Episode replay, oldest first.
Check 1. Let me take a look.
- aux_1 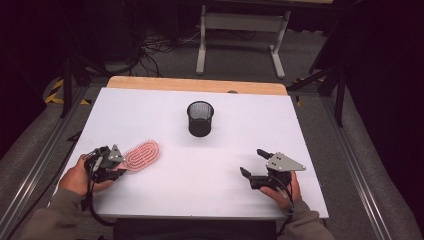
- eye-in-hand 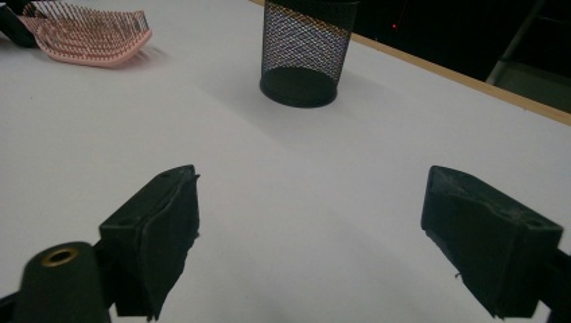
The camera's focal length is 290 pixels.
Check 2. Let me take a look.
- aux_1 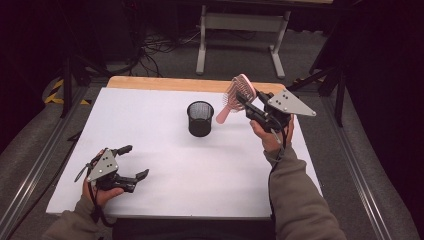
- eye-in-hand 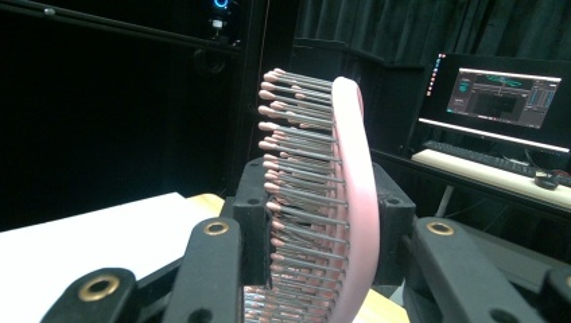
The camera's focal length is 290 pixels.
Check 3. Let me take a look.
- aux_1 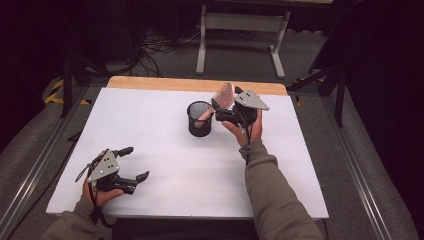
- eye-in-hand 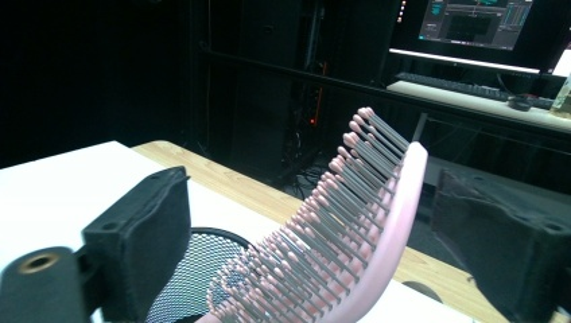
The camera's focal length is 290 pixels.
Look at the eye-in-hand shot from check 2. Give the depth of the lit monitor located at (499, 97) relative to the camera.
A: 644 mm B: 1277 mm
B: 1277 mm
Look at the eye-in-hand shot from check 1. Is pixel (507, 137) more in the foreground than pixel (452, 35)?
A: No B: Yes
B: Yes
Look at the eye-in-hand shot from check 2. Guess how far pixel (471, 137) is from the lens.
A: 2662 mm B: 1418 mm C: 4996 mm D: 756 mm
B: 1418 mm
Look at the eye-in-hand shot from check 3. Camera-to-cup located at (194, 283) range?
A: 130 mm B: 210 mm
B: 210 mm
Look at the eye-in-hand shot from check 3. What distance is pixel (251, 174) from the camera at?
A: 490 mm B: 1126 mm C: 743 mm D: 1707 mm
D: 1707 mm
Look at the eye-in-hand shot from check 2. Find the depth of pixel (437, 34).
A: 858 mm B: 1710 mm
B: 1710 mm
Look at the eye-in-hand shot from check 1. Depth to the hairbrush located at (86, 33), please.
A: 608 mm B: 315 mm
B: 315 mm
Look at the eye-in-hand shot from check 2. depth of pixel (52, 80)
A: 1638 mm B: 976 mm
B: 976 mm
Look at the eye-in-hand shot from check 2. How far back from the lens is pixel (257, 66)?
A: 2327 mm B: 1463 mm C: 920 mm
B: 1463 mm
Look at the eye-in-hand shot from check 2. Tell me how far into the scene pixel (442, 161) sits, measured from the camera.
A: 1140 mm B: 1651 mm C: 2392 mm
A: 1140 mm
